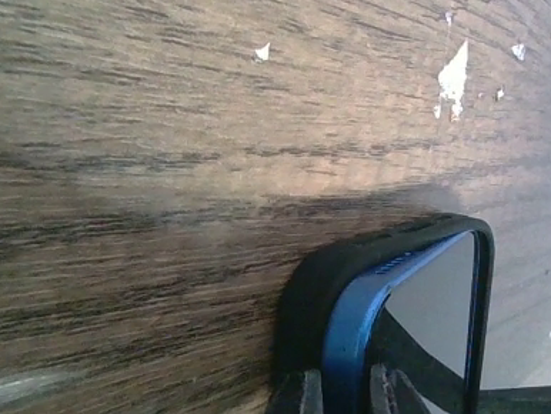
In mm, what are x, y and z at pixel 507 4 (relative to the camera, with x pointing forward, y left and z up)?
(152, -66, 58)

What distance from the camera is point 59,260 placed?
7.2cm

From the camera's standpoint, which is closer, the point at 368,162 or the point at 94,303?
the point at 94,303

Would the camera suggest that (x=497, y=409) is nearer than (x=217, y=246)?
No

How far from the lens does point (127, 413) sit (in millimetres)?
83

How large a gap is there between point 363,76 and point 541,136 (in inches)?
4.49

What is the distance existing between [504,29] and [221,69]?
0.347 feet

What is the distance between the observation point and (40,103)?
0.219ft

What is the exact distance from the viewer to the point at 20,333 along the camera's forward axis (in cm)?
7.0

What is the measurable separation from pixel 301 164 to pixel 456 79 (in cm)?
6.0

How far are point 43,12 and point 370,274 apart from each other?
0.212ft

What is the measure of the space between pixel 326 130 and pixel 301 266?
0.026 m

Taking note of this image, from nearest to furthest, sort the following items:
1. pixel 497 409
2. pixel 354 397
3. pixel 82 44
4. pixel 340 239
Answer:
pixel 82 44
pixel 354 397
pixel 340 239
pixel 497 409

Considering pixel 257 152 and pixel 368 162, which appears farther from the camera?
pixel 368 162

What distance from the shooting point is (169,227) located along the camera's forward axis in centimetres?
8.3

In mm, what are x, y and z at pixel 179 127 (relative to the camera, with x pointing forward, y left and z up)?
(81, 13, 11)

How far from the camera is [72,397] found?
0.077 metres

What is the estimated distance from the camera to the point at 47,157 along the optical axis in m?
0.069

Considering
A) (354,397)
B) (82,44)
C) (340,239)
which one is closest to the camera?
(82,44)

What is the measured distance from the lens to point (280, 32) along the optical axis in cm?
9.1

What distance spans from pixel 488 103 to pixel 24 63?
0.127m

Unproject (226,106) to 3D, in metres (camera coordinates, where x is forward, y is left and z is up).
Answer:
(0.086, 0.007, 0.015)

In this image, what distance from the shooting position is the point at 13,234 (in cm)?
6.7
